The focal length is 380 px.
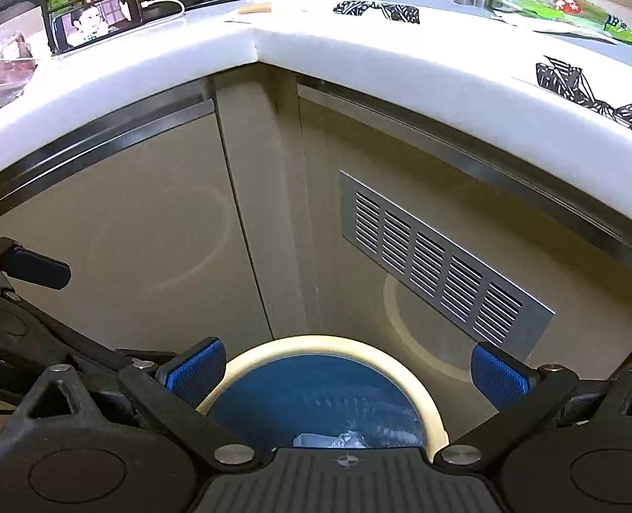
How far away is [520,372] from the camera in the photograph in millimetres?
93

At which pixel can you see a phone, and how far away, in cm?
(95, 19), 49.8 cm

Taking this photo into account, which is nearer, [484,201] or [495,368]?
[495,368]

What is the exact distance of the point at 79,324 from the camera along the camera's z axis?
38.9 cm

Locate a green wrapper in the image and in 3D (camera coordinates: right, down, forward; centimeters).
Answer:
(559, 12), at (27.7, -29.0, 31.5)

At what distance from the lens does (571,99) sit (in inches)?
5.45

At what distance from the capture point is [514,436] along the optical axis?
59mm

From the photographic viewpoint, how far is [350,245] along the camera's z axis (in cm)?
41.7

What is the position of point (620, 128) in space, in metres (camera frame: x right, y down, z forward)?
(0.131, -0.056, 0.121)

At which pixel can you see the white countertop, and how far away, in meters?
(456, 62), 0.181 meters

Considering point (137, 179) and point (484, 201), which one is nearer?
point (484, 201)

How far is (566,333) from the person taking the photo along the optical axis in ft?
0.72

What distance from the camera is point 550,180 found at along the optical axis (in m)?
0.19

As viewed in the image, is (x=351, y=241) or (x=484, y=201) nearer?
(x=484, y=201)

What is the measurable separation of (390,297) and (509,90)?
270mm

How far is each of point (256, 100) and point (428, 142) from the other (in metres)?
0.22

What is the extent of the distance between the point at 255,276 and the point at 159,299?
14.2cm

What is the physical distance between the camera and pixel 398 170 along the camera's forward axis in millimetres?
296

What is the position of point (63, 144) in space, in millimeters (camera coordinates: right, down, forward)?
(-232, -99, 283)

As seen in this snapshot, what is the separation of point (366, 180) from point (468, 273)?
0.12 metres
